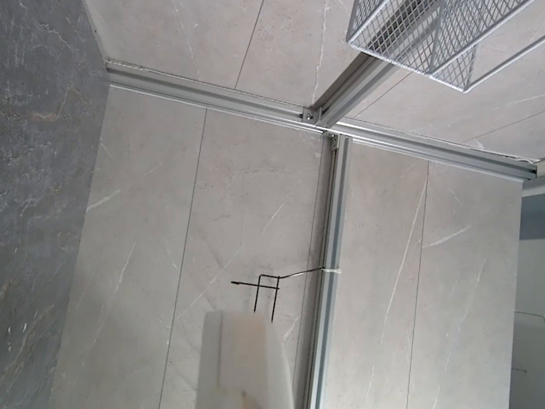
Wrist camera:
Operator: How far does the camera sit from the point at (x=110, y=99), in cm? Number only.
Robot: 75.2
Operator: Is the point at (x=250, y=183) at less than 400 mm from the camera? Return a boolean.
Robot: False
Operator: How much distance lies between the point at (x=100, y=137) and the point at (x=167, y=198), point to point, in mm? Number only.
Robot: 165
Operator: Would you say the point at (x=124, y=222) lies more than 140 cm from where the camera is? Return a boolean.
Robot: False
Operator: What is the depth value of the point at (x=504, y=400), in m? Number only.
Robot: 0.877
